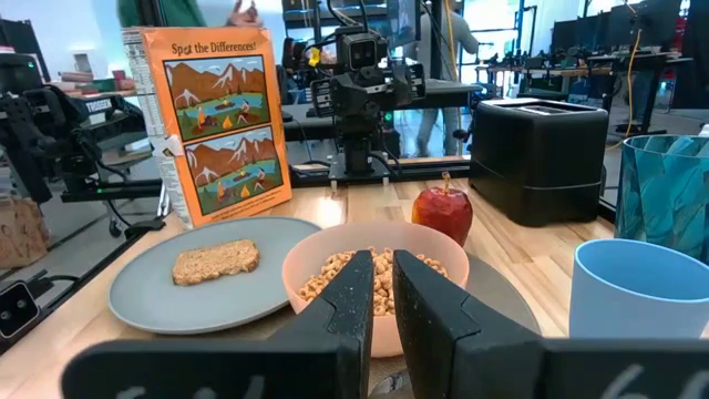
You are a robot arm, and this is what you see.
The gripper tips — how far from the bowl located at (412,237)? Reply in plain English.
Distance from the claw tips to the bowl is estimated at 30.2 cm.
Whether the cup located at (640,283) is to the gripper's right. Write 1 for yes and 0 for no.
1
I want to know the distance between the gripper fingertips and the grey plate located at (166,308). Reply in plain English.
The distance from the fingertips to the grey plate is 35.9 cm.
Tell me the along-axis distance from the gripper's tips to the cup located at (640,283). Reply in plain English.
Along the gripper's pointing direction, the cup located at (640,283) lies ahead of the fingertips by 13.6 cm.
how much up/down does the arm need to go, in the end effector's frame, to face the cup located at (640,283) straight on
Reply in plain English.
From the hand camera's perspective, the cup located at (640,283) is offset from the gripper centerline by 9.7 cm down.
